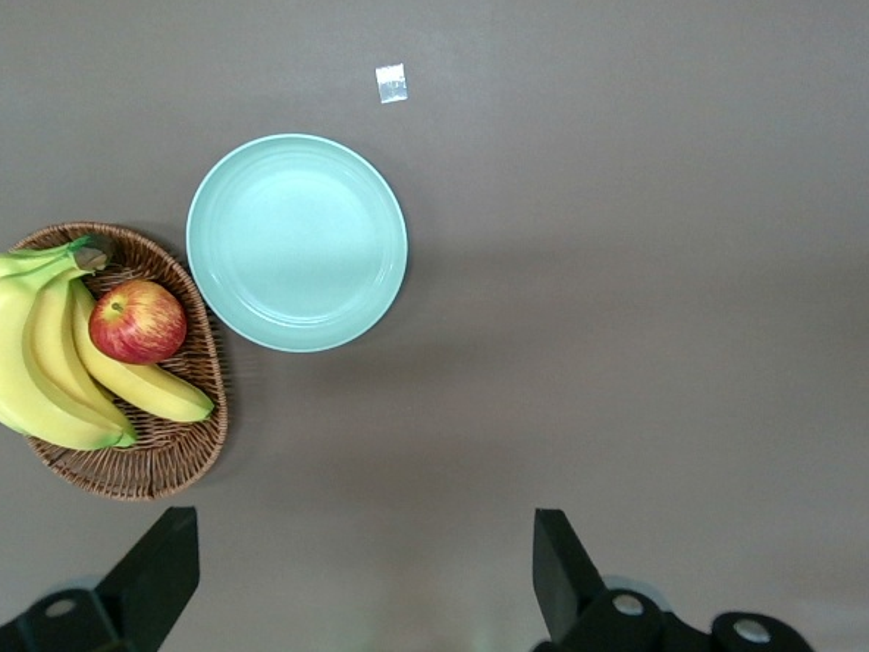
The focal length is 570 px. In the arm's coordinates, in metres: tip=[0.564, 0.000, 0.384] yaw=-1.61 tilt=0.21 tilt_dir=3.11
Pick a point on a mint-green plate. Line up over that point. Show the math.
Mint-green plate: at (297, 229)
Going straight down, the gripper lands at: (391, 256)
Gap right in the picture ≈ -0.086 m
Gap up in the picture ≈ 0.024 m
Picture right, in the arm's axes = (cos(yaw), sin(yaw)) = (cos(-1.61), sin(-1.61)) = (-0.039, -0.999)
Picture up, in the arm's axes = (-sin(yaw), cos(yaw)) = (0.999, -0.039)
Move = gap right × picture right + gap up × picture up = -0.086 × (-0.039, -0.999) + 0.024 × (0.999, -0.039) = (0.027, 0.085) m
Goal = tip + move = (0.564, 0.000) + (0.027, 0.085) = (0.591, 0.085) m
Length of the move = √(0.027² + 0.085²) = 0.089 m
Already lined up (within 0.02 m)? 0.089 ≥ 0.02, so no
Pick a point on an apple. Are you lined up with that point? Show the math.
Apple: at (137, 320)
Going straight down, the gripper lands at: (391, 256)
Gap right in the picture ≈ -0.218 m
Gap up in the picture ≈ -0.041 m
Picture right, in the arm's axes = (cos(yaw), sin(yaw)) = (cos(-1.61), sin(-1.61)) = (-0.039, -0.999)
Picture up, in the arm's axes = (-sin(yaw), cos(yaw)) = (0.999, -0.039)
Move = gap right × picture right + gap up × picture up = -0.218 × (-0.039, -0.999) + (-0.041) × (0.999, -0.039) = (-0.032, 0.219) m
Goal = tip + move = (0.564, 0.000) + (-0.032, 0.219) = (0.532, 0.219) m
Length of the move = √((-0.032)² + 0.219²) = 0.221 m
Lined up (within 0.02 m)? 0.221 ≥ 0.02, so no
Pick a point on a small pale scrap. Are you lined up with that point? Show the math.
Small pale scrap: at (391, 78)
Going straight down, the gripper lands at: (391, 256)
Gap right in the picture ≈ 0.004 m
Gap up in the picture ≈ 0.154 m
Picture right, in the arm's axes = (cos(yaw), sin(yaw)) = (cos(-1.61), sin(-1.61)) = (-0.039, -0.999)
Picture up, in the arm's axes = (-sin(yaw), cos(yaw)) = (0.999, -0.039)
Move = gap right × picture right + gap up × picture up = 0.004 × (-0.039, -0.999) + 0.154 × (0.999, -0.039) = (0.154, -0.010) m
Goal = tip + move = (0.564, 0.000) + (0.154, -0.010) = (0.718, -0.010) m
Length of the move = √(0.154² + (-0.010)²) = 0.154 m
Lined up (within 0.02 m)? 0.154 ≥ 0.02, so no
